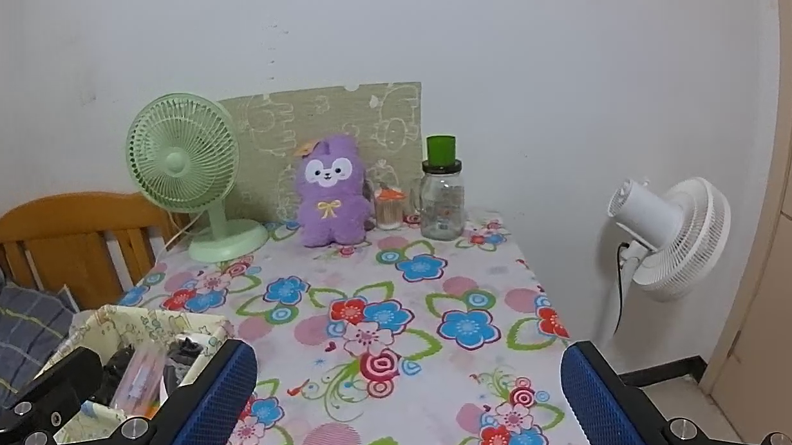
What distance is the flowered table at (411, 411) from the camera at?
37.4 centimeters
Could you figure out which of the green desk fan at (185, 167) and the white floor fan at (668, 237) is farther away?
the white floor fan
I'd like to know which is nearer the camera: the pale yellow fabric box or the purple plush toy.
the pale yellow fabric box
Quick check: width of the purple plush toy?
12.6 centimeters
Please compute the straight-line distance between the purple plush toy at (330, 193) and the pale yellow fabric box at (152, 328).
41.5 centimeters
